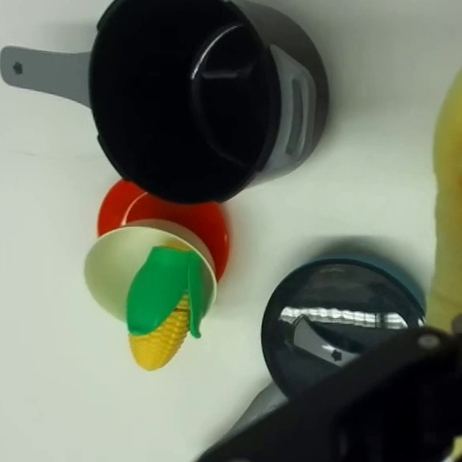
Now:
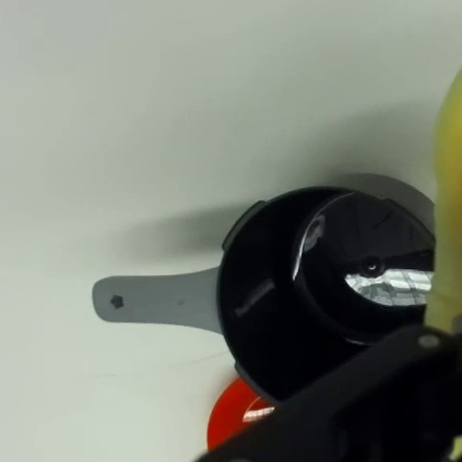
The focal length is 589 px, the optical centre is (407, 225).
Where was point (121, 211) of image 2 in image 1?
[56, 9]
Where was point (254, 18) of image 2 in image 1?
out of view
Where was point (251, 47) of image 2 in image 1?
out of view
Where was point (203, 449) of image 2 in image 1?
[99, 237]
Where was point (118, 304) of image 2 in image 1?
[18, 71]
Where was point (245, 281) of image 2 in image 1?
[123, 70]
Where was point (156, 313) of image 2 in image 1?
[46, 84]
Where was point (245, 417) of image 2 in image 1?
[130, 210]
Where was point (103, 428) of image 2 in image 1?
[20, 202]
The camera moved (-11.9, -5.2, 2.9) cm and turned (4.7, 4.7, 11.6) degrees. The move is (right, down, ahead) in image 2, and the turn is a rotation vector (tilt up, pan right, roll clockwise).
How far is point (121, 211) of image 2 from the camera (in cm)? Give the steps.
In image 1: (56, 9)
Lens distortion: small
Corrected for the turn = (56, 9) rotated by (-4.7, -4.7, -11.6) degrees = (-38, 133)
Parallax in x = -38 − 121 = -159 px
Pixels from centre = -38 − 407 = -445 px
Depth = (focal length × move right − pixels from centre × move ahead) / parallax = (589 × (-11.9) − (-445) × 2.9) / (-159) = (-7009.1 − (-1290.5)) / (-159) = -5718.6 / (-159) = 36.0 cm
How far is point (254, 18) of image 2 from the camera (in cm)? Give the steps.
In image 1: out of view, so can't triangulate
Depth by eye ≈ 34.1 cm
